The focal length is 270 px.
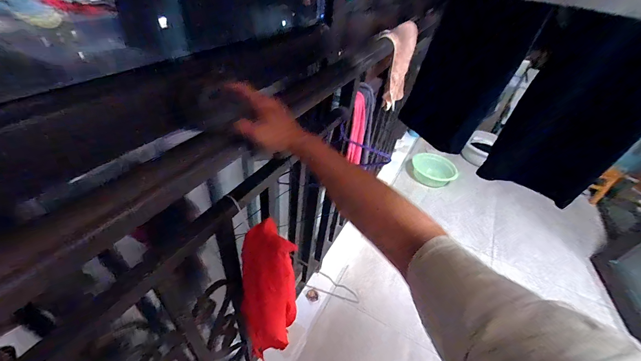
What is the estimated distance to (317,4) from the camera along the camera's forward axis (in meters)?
0.675

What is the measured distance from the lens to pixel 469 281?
0.879ft

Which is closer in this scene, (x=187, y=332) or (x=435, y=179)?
(x=187, y=332)

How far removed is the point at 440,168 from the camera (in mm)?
2175

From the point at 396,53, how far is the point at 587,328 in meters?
0.937

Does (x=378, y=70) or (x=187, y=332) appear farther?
(x=378, y=70)

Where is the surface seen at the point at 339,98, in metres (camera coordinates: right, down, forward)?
(0.055, -0.238, 0.793)

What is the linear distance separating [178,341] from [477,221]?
98.79 inches

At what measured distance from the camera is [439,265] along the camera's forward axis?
294 mm

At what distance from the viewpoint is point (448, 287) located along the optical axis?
0.918ft

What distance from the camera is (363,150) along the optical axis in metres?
0.946

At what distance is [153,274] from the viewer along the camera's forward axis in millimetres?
900

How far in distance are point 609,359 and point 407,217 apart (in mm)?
207

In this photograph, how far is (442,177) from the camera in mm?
2226

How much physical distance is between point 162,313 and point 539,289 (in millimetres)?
2601

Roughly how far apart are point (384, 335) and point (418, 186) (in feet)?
4.450

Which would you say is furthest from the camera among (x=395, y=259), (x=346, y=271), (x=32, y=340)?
(x=346, y=271)

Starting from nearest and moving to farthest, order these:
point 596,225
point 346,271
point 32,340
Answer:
1. point 32,340
2. point 346,271
3. point 596,225

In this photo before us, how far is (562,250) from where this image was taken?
2091 mm

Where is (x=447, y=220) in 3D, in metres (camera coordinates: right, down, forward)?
(1.252, 0.391, 2.676)

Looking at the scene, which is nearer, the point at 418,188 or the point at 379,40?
the point at 379,40

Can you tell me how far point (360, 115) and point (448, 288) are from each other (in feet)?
2.204

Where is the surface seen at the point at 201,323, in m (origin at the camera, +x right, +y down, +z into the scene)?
(-0.404, 0.486, 0.926)
